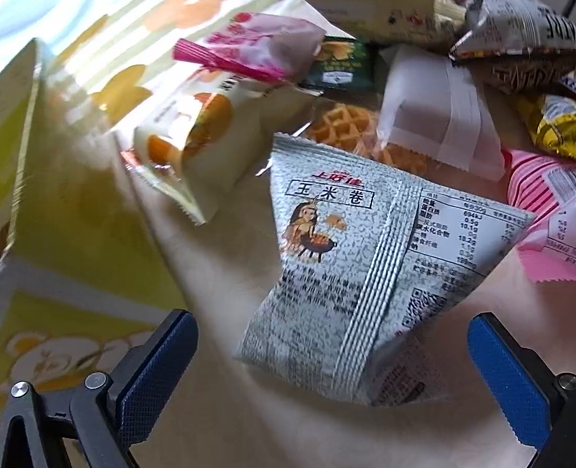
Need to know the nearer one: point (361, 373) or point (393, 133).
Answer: point (361, 373)
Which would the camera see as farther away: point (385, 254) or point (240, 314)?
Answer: point (240, 314)
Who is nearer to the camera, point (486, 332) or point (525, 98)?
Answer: point (486, 332)
